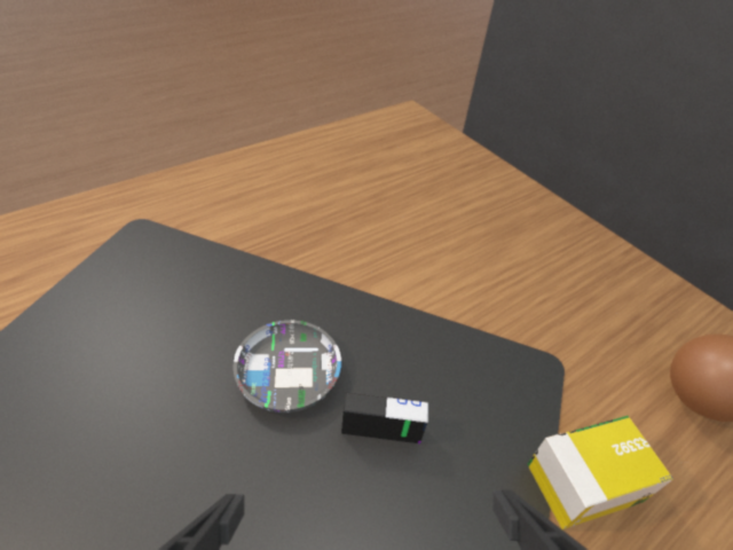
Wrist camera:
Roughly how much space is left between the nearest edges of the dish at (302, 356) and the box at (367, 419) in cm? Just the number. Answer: 1.6
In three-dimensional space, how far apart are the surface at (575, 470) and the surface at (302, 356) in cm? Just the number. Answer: 21.2
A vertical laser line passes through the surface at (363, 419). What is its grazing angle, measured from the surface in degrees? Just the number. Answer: 1
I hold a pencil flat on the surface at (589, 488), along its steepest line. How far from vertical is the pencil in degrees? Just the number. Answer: 90
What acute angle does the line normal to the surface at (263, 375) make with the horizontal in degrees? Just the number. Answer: 90
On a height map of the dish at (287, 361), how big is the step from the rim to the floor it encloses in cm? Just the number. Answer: 1.2
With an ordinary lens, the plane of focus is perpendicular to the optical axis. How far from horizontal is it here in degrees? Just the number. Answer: 45
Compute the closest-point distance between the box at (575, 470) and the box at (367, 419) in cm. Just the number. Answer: 7.7
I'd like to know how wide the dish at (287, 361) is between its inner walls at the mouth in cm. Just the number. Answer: 7.7
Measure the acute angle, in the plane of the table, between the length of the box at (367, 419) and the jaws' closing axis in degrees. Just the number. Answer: 6
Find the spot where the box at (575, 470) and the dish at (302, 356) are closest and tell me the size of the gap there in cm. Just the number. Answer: 15.0
